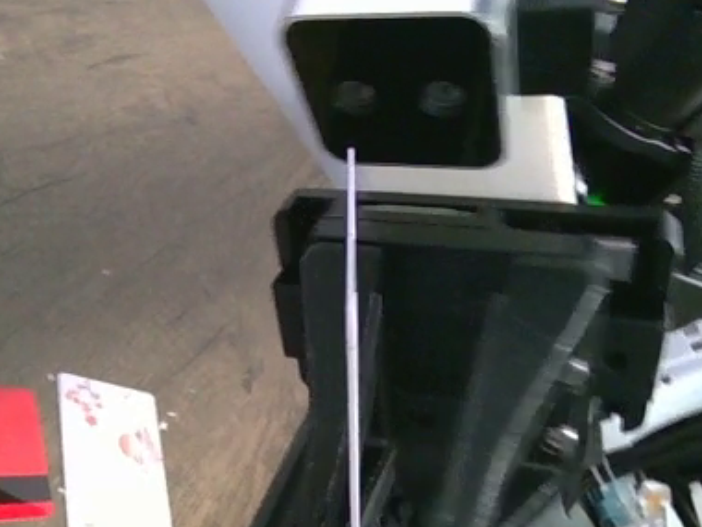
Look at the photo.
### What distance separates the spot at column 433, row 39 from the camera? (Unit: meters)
0.134 m

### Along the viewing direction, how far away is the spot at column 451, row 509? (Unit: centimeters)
13.0 cm

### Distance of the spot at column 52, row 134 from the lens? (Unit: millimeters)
396 mm

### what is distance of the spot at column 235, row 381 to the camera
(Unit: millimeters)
415 mm

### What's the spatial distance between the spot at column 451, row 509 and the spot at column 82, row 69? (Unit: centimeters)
40.3 cm

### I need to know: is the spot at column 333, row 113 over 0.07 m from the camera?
yes

